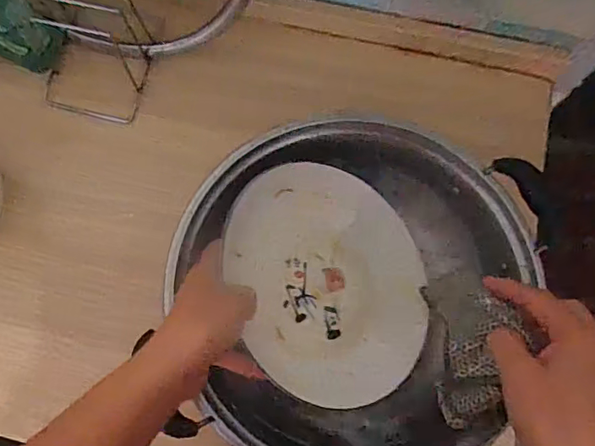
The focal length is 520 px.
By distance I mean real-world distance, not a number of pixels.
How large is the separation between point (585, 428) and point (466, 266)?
174mm

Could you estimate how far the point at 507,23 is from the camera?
1.803 ft

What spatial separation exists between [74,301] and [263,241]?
0.687 feet

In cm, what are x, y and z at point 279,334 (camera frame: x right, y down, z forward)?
(-1.4, 8.6, 39.8)

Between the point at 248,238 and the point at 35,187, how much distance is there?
271 mm

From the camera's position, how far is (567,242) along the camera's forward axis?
0.56m

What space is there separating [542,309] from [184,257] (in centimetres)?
24.2

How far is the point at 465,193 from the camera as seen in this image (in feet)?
1.39

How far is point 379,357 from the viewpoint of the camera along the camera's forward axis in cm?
42.1

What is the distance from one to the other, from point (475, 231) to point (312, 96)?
10.74 inches

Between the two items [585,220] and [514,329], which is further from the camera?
[585,220]

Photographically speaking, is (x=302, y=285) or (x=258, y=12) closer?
(x=302, y=285)

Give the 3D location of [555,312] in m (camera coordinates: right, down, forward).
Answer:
(0.149, 0.052, 0.314)

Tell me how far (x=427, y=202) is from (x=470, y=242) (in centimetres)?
4.7

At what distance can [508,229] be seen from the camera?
1.324 ft

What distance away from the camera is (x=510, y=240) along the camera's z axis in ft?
1.33

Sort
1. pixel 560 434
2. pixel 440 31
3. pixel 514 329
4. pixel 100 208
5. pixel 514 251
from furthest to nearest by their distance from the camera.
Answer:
1. pixel 440 31
2. pixel 100 208
3. pixel 514 251
4. pixel 514 329
5. pixel 560 434

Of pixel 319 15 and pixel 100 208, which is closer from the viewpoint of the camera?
pixel 100 208

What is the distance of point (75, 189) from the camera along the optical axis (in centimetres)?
52.3

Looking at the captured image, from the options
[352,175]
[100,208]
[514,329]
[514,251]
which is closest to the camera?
[514,329]

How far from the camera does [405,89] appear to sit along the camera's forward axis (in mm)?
604

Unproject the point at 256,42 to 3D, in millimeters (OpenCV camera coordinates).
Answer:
(-45, -199, 572)

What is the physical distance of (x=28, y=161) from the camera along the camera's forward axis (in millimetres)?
533
